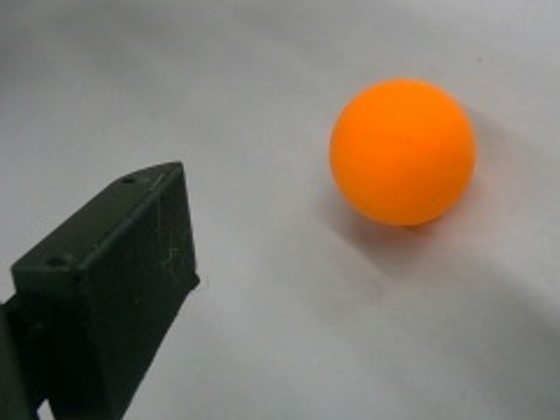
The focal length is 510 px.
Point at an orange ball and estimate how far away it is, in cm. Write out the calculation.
Location: (400, 151)
Endpoints: (331, 151), (475, 151)
Apparent size = 475 - 331 = 144 px
Real size ≈ 3.8 cm
Depth = focal length × real size / apparent size = 510 × 3.8 / 144 = 13.5 cm
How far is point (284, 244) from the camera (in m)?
0.157
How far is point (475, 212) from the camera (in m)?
0.146
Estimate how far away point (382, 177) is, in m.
0.127
